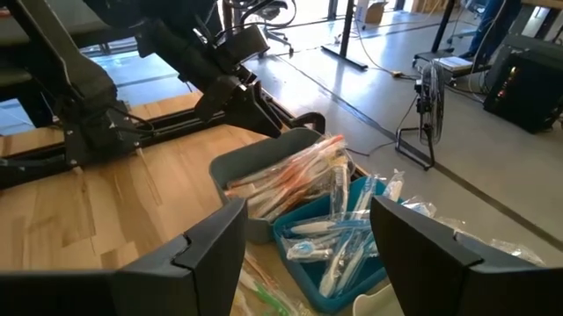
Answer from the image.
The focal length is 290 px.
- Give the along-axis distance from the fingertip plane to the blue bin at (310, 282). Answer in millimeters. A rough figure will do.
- 148 millimeters
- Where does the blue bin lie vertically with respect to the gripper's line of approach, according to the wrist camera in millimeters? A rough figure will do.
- 183 millimeters down
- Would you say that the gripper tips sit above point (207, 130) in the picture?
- no
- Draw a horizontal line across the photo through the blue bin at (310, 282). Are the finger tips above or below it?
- above
